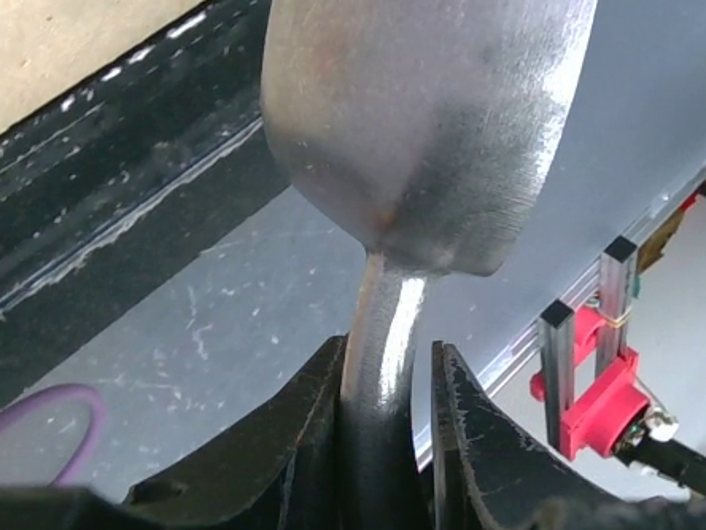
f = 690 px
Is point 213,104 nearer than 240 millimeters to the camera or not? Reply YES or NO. NO
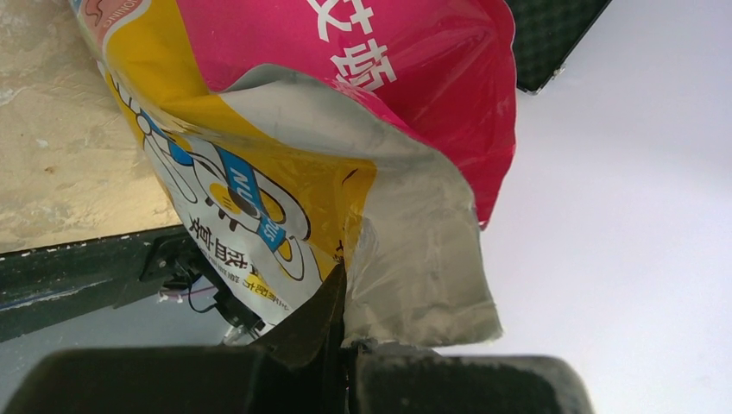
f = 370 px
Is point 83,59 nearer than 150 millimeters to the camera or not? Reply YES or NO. NO
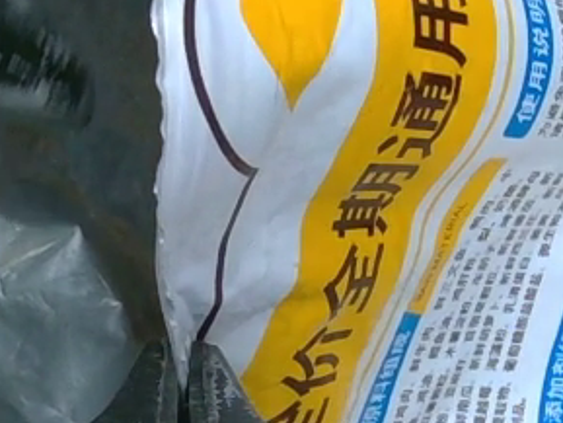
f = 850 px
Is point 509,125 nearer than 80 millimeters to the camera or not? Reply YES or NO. NO
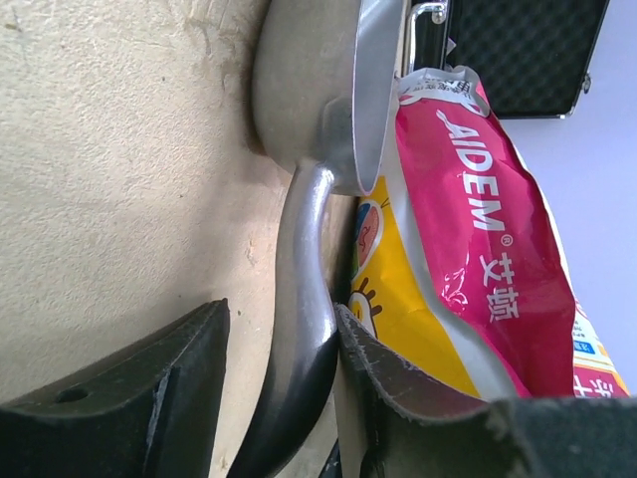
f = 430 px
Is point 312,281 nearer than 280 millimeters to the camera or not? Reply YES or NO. YES
